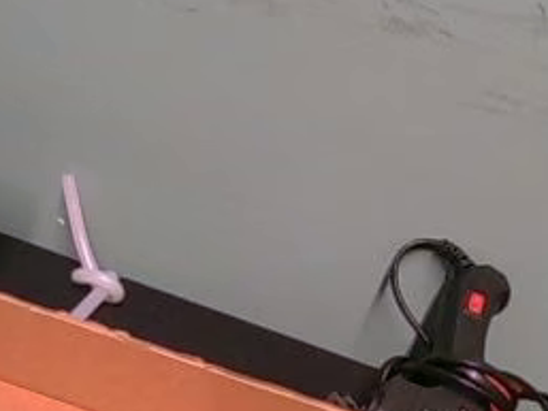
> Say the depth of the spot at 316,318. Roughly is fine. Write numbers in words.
four hundred twenty-one millimetres
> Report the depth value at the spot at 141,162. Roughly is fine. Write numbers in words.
four hundred fifteen millimetres
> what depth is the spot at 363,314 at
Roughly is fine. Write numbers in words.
four hundred fourteen millimetres
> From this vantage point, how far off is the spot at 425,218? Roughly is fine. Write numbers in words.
three hundred eighty-eight millimetres
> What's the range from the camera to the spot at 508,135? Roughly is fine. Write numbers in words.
three hundred sixty-six millimetres
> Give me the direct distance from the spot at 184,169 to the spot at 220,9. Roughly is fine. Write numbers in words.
seventy-nine millimetres
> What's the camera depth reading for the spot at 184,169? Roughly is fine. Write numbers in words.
four hundred ten millimetres
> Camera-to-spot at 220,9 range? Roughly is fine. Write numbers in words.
three hundred seventy-seven millimetres
